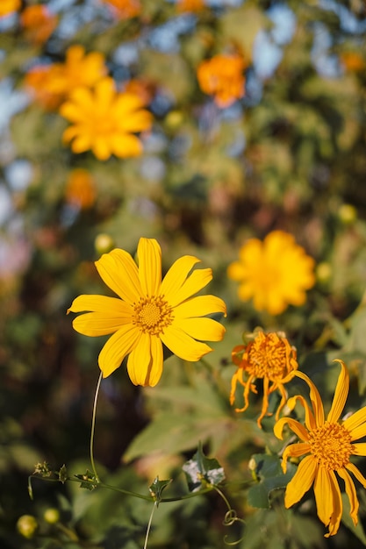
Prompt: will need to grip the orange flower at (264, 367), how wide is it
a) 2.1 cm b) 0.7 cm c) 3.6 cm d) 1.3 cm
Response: c)

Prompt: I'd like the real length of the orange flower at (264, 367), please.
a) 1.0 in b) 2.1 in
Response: b)

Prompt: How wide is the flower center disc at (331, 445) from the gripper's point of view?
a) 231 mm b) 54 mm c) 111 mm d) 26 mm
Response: d)

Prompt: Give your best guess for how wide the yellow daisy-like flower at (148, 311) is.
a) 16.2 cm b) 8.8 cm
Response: b)

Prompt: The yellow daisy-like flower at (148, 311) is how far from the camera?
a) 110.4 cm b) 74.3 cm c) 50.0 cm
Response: c)

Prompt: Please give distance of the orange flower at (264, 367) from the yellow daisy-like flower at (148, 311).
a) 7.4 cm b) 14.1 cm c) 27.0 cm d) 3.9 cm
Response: a)

